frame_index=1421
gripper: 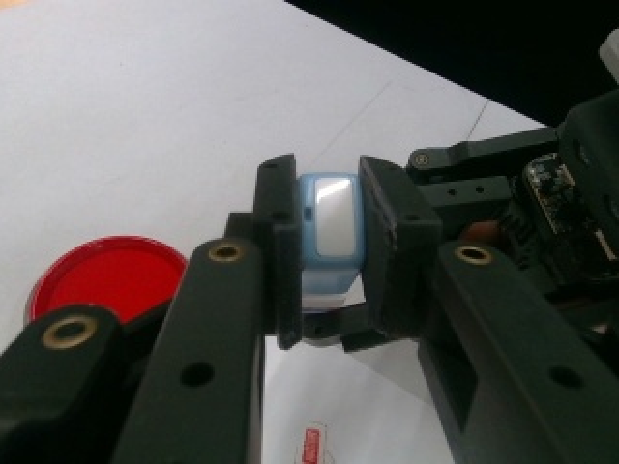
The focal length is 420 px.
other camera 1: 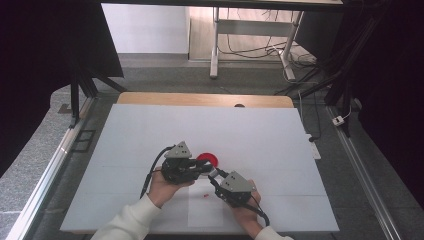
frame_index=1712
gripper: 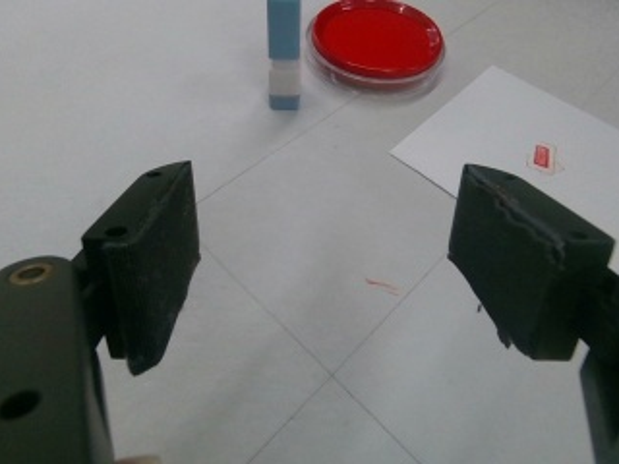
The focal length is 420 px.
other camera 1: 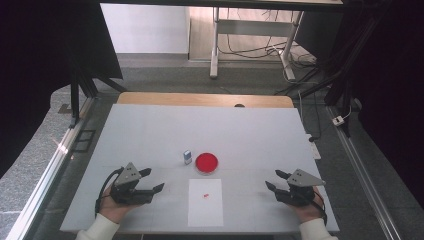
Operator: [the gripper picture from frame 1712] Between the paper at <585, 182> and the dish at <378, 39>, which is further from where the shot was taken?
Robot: The dish.
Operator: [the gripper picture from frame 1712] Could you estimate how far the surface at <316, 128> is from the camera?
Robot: 214 mm.
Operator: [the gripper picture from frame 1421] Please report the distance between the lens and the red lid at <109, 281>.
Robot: 203 mm.
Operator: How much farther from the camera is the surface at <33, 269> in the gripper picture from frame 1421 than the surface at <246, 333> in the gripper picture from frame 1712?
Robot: 56 mm.
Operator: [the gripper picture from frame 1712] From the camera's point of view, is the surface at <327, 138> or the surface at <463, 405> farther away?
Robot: The surface at <327, 138>.
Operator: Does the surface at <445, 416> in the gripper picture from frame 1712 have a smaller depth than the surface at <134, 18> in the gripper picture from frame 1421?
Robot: Yes.
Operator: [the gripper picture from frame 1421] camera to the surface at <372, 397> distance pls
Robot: 213 mm.
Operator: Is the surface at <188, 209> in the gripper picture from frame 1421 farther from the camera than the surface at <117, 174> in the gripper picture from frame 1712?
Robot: Yes.
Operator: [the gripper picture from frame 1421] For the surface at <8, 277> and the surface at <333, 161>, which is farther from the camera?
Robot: The surface at <333, 161>.
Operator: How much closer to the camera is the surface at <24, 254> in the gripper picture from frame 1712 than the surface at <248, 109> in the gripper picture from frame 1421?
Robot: 173 mm.
